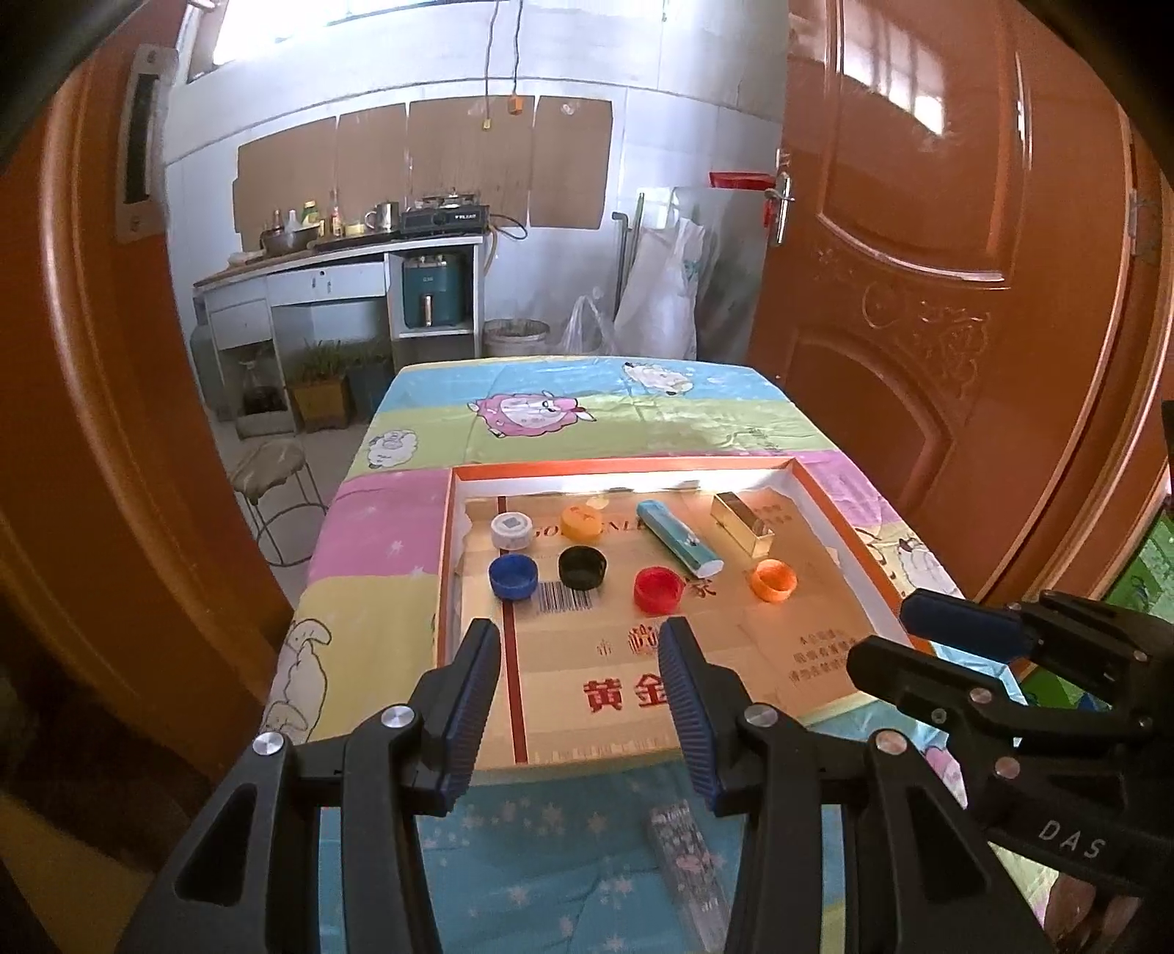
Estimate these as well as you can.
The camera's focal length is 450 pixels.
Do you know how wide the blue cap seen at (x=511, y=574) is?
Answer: 3.0cm, roughly.
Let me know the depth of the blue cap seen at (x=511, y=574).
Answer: Somewhere near 27.6cm.
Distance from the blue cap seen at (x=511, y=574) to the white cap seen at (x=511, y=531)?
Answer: Straight line: 4.0cm.
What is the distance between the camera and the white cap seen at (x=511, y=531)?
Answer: Depth: 30.6cm.
